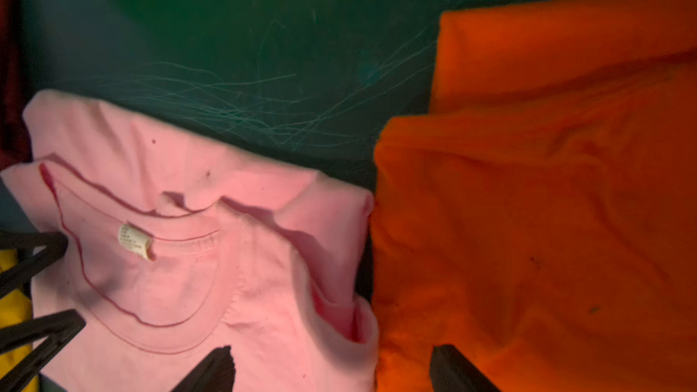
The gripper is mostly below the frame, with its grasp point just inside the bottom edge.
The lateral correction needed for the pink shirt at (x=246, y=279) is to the left.
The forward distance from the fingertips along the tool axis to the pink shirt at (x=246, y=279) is 0.06 meters.
